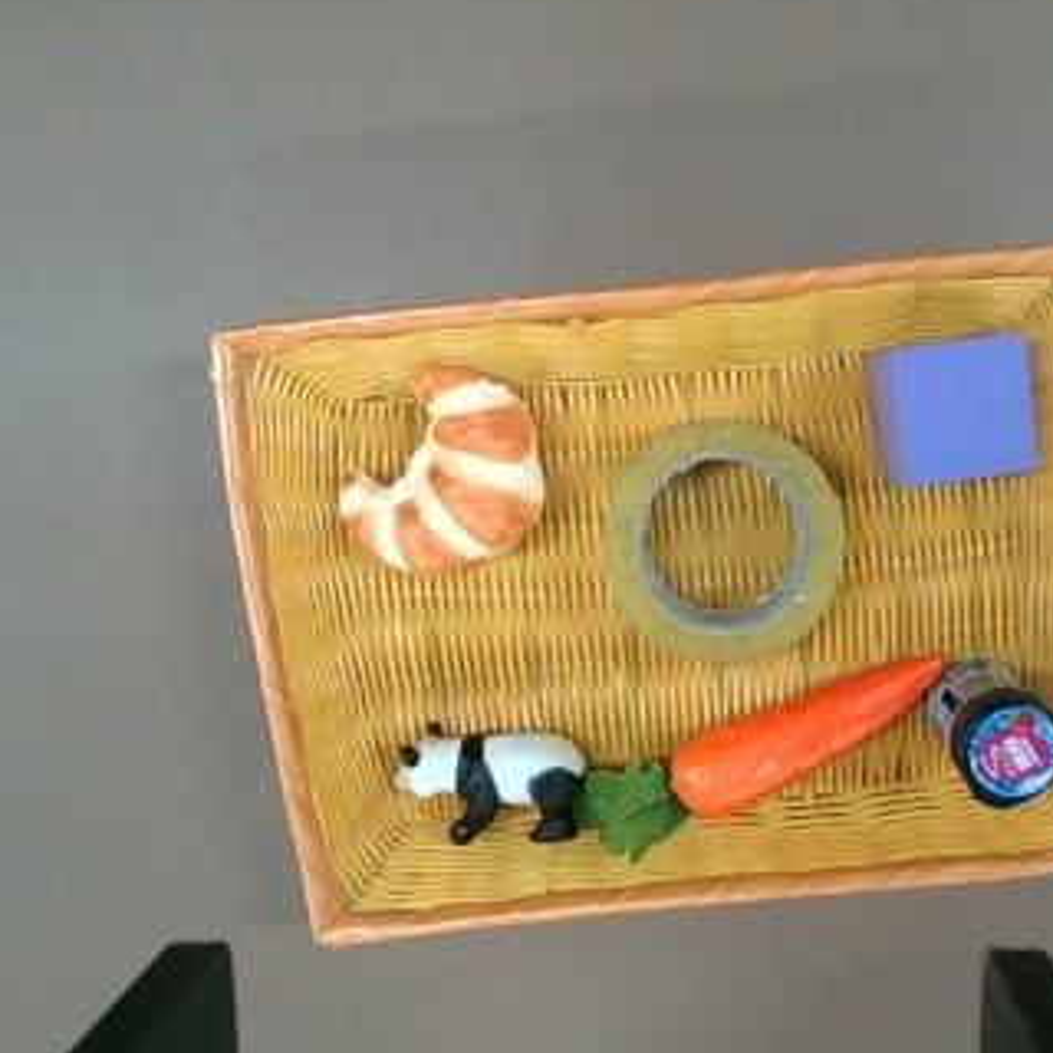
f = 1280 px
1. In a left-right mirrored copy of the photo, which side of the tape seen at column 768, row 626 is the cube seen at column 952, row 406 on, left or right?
left
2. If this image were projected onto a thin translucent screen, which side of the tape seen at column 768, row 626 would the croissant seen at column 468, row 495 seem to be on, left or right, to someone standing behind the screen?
right
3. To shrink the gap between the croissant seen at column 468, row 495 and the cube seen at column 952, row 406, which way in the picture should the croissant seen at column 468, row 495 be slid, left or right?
right
